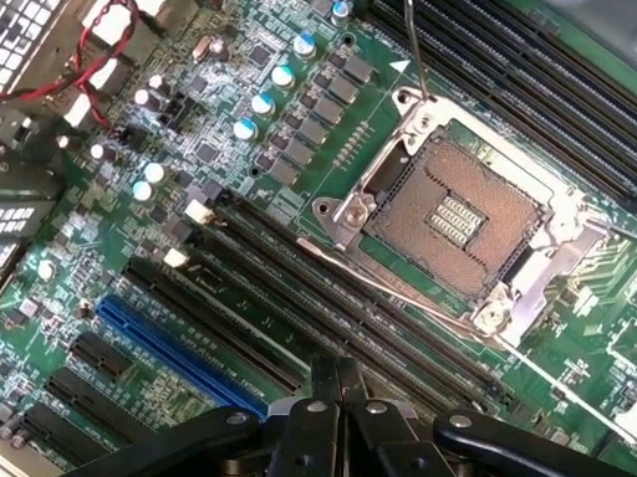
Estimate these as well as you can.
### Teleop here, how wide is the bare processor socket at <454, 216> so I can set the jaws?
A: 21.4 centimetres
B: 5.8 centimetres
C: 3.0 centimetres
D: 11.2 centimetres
B

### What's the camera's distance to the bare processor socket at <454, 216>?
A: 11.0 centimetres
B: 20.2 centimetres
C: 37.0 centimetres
B

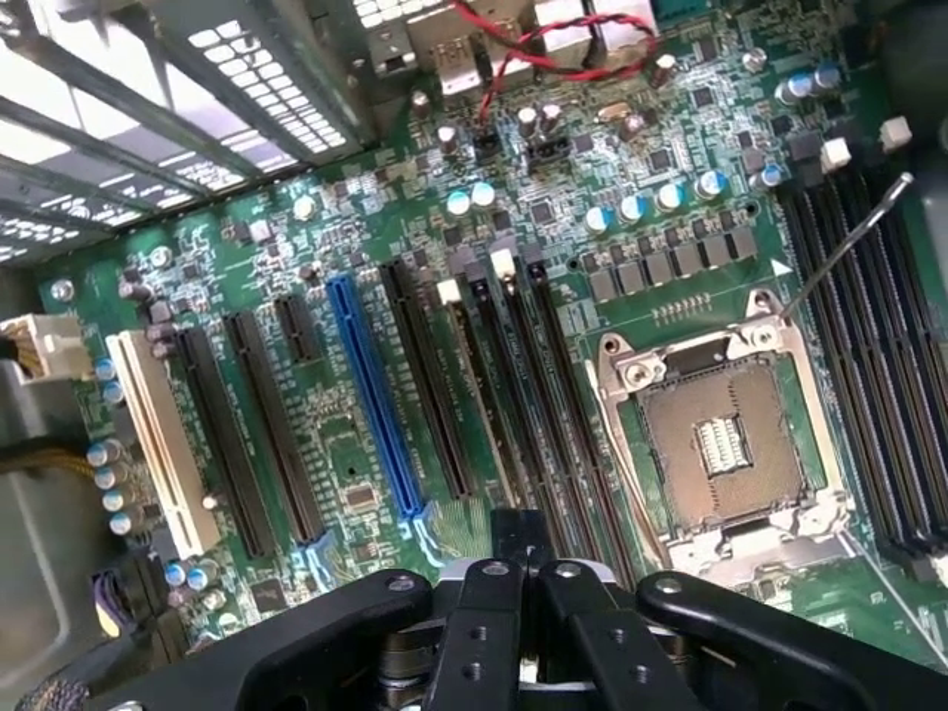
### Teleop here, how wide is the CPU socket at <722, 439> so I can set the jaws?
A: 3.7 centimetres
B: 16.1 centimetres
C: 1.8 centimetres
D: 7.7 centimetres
D

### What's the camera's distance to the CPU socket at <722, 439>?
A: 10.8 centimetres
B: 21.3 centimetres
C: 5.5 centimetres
B

